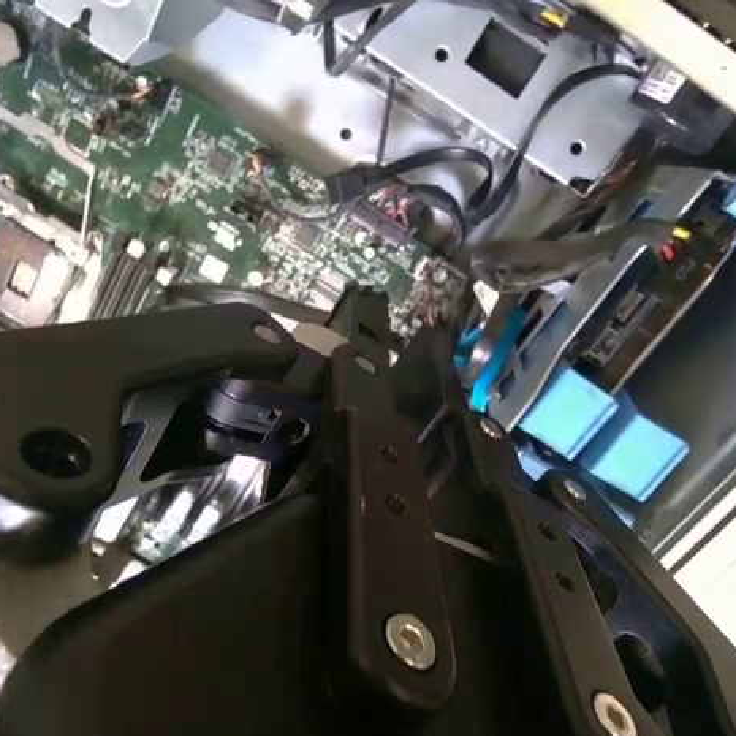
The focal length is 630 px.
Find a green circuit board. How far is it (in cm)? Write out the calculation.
Position in the image: (176, 185)
Edge pixels: (146, 249), (219, 109)
Apparent size = √((219 - 146)² + (249 - 109)²) = 158 px
Real size ≈ 8.4 cm
Distance from the camera = focal length · real size / apparent size = 630 · 8.4 / 158 = 33.5 cm
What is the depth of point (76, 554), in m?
0.069
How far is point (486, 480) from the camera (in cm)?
10.3
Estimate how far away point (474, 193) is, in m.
0.322
